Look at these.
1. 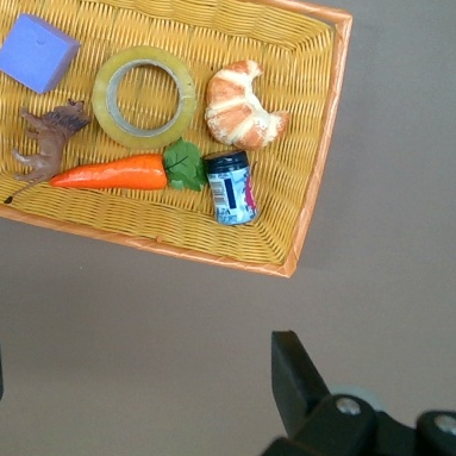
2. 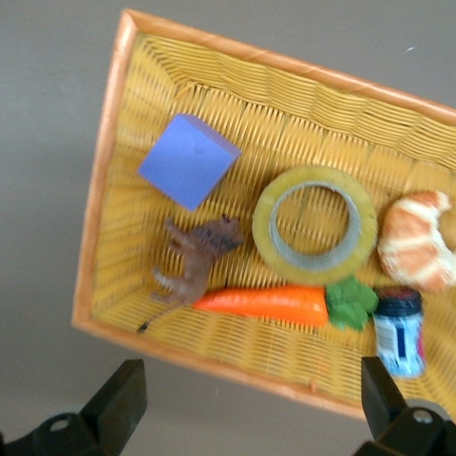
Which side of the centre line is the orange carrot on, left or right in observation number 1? Left.
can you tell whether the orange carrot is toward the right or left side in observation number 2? Right.
